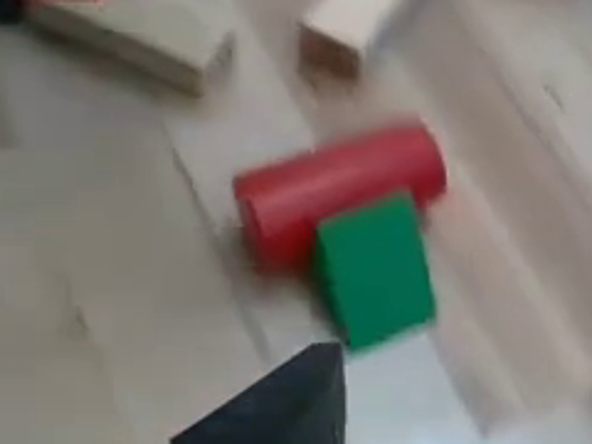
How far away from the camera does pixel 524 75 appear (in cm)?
30.0

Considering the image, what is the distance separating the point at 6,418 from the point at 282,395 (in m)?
0.16

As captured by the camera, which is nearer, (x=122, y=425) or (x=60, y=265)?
(x=122, y=425)

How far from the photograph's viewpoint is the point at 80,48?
0.30 metres

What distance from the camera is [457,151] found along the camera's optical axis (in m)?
0.28

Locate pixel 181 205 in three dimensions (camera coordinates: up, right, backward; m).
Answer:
(0.005, -0.034, -0.264)

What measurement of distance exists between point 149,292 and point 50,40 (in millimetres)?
106

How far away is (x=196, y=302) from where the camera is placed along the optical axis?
245 millimetres

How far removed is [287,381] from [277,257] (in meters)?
0.14

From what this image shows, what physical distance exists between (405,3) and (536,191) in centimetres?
9.1

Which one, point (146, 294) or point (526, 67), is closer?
point (146, 294)

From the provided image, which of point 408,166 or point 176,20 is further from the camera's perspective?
point 176,20

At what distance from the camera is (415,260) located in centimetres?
23.6

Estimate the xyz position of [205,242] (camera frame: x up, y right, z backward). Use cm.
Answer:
(-0.7, -2.6, -25.7)

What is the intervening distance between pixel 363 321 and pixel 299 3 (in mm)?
141

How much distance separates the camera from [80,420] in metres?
0.23

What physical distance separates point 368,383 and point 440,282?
0.135 ft

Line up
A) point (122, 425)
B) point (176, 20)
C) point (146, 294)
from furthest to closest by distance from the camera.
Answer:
point (176, 20), point (146, 294), point (122, 425)

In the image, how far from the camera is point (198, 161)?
0.896 ft

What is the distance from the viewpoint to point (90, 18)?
28.5 centimetres

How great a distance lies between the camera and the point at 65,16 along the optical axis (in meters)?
0.29

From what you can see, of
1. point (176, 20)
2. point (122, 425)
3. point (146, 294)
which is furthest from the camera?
point (176, 20)

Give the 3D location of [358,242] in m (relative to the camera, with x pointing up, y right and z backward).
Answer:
(-0.006, 0.019, -0.232)
